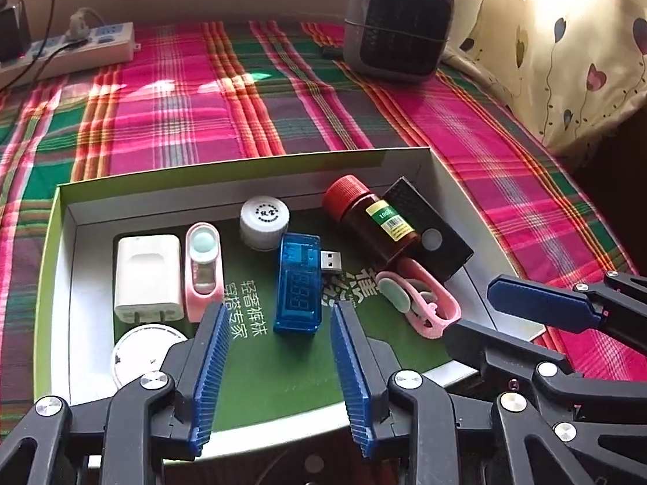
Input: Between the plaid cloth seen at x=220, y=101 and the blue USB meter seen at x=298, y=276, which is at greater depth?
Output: The plaid cloth lies farther out.
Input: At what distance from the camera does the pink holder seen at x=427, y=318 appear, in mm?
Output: Close to 177 mm.
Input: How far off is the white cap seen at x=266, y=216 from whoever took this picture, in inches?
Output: Somewhere near 7.7 in.
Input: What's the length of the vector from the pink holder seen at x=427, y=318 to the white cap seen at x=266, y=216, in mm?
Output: It's about 105 mm.
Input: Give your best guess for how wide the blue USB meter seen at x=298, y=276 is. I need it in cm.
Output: 2.2 cm, roughly.
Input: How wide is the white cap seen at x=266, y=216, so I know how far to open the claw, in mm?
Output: Approximately 26 mm.
